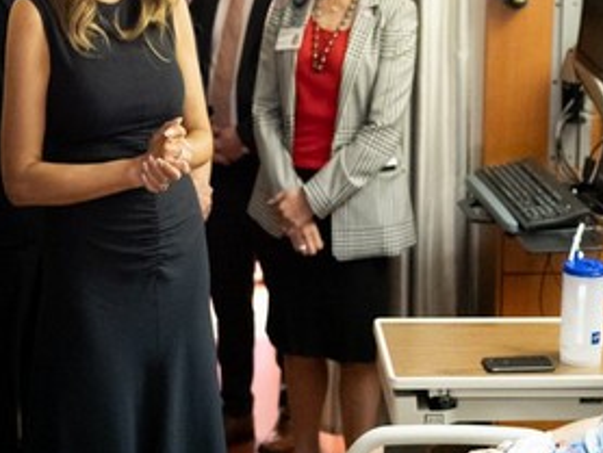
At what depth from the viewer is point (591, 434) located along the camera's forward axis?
251cm

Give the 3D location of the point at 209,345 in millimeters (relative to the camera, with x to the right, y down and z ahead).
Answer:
(-178, 230, 3117)

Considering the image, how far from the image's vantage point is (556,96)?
14.1 ft

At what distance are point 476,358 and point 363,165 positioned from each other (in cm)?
66

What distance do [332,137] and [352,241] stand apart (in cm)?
24

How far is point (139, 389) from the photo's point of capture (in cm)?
303

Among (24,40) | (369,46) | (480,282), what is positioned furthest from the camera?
(480,282)

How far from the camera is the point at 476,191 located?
3925mm

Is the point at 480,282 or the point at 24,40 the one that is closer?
the point at 24,40

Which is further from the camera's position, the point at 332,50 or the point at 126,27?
the point at 332,50

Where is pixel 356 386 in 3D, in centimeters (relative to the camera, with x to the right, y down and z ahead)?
(13, 38, 384)

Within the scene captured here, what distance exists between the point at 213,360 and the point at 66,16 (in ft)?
2.43

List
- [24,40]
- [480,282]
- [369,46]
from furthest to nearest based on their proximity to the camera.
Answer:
[480,282] → [369,46] → [24,40]

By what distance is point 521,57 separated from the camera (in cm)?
427

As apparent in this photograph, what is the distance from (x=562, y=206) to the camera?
3697mm

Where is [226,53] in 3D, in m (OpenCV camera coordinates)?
(-0.19, -0.44, 4.06)

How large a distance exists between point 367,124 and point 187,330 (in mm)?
827

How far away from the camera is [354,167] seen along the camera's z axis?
11.9 feet

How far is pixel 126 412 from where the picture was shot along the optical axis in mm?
3011

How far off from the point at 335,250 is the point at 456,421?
74 cm

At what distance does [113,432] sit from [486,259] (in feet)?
5.17

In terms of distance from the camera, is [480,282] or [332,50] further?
[480,282]

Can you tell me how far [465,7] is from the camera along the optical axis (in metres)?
4.12
